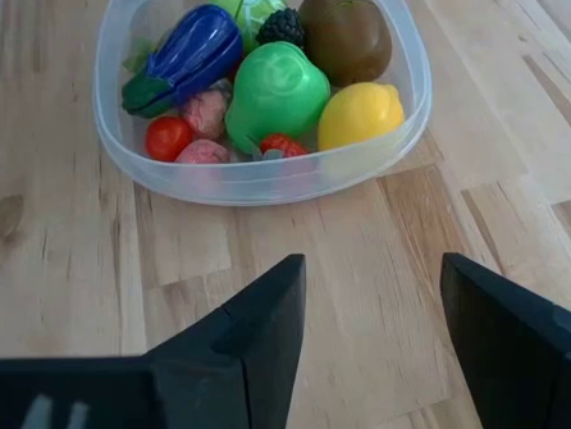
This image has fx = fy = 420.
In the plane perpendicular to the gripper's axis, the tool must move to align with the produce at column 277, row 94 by 42 millimeters left and 33 millimeters up.
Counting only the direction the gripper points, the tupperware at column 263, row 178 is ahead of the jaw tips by 97 millimeters.
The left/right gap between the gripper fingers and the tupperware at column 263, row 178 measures 48 millimeters left.
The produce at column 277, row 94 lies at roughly 206 millimeters from the camera.
